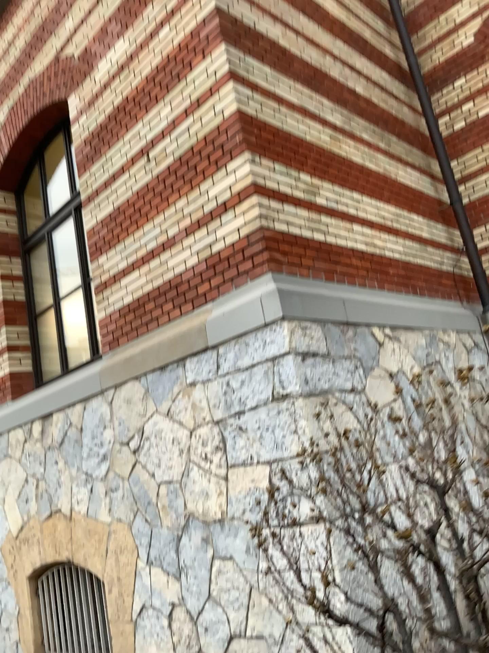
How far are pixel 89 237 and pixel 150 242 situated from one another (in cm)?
94

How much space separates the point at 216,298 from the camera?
338 centimetres

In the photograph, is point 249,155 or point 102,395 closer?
point 249,155

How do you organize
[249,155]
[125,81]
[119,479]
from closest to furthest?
[249,155] → [119,479] → [125,81]

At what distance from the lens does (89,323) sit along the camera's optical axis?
4531mm

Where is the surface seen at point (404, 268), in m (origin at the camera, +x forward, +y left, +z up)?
(4.30, -1.28, 0.41)

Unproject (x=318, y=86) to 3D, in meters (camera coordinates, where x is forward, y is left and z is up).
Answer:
(4.23, -0.58, 1.81)

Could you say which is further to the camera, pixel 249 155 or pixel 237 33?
pixel 237 33

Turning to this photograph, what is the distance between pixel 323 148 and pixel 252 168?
91 cm

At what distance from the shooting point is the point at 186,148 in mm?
3641

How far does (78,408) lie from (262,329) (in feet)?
6.69

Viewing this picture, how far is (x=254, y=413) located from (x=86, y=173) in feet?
9.16

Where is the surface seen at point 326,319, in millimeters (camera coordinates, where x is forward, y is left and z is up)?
(3166, -481, 4)

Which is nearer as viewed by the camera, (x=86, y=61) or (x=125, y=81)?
(x=125, y=81)

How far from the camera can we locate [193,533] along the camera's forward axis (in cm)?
329

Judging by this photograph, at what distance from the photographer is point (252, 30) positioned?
3.83 meters

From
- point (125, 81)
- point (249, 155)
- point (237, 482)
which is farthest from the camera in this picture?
point (125, 81)

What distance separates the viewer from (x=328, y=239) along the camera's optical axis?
365 cm

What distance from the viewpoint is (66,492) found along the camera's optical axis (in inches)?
173

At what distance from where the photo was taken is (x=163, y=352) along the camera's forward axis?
3.58 m

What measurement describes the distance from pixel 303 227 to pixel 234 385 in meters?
1.13

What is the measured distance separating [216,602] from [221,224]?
2.22 meters

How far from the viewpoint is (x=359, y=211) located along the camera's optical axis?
4.06m
